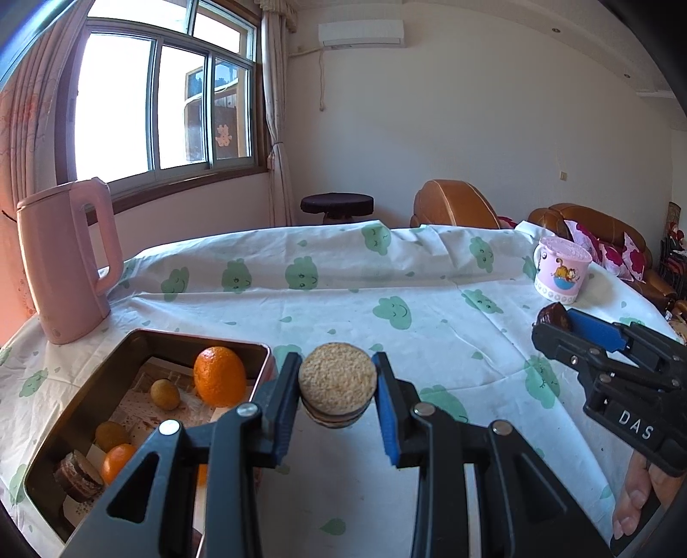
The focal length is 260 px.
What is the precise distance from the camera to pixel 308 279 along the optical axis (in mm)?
352

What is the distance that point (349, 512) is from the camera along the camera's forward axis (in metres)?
0.114

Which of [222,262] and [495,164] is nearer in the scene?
[222,262]

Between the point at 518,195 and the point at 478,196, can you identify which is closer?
the point at 478,196

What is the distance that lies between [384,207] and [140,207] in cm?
203.4

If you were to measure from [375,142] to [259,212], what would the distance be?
1224 mm

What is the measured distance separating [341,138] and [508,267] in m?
2.261

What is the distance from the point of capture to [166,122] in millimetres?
1045

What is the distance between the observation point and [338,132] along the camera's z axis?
211.6cm

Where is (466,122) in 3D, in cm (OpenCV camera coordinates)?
(119.3, -156.7, 179.9)

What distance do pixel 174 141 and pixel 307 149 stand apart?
1.351 metres

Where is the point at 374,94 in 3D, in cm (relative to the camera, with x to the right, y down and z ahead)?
(35.1, -181.9, 187.6)

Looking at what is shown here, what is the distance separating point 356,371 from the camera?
0.103m

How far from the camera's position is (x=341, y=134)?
2122 millimetres

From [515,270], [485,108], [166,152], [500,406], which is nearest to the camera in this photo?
[500,406]

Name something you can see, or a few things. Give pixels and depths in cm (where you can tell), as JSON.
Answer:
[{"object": "table", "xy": [430, 344], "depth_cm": 24.8}, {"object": "pink cartoon cup", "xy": [560, 275], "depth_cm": 28.8}, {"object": "dark layered round", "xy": [77, 474]}, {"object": "metal tin", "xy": [86, 395]}, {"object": "pink kettle", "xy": [65, 266]}]

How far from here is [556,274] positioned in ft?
0.966

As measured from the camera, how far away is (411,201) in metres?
2.291
